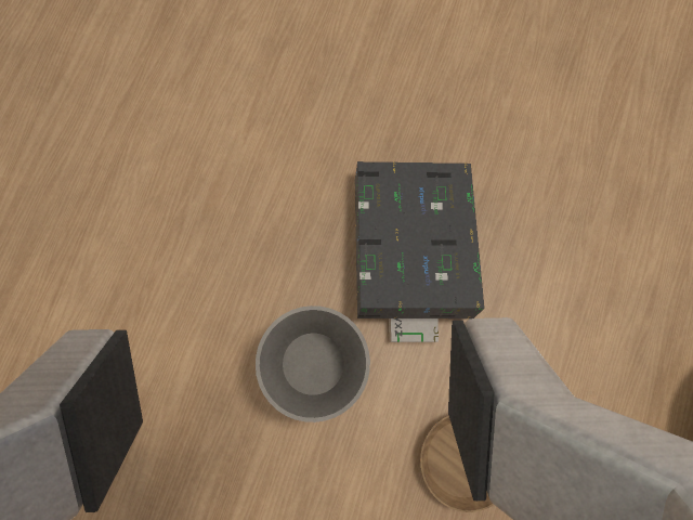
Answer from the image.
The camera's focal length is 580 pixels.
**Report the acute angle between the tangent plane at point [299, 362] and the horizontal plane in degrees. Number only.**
0

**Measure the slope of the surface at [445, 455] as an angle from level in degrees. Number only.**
0

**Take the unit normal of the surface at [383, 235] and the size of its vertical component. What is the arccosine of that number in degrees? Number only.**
9

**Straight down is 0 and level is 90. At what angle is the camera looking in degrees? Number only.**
11

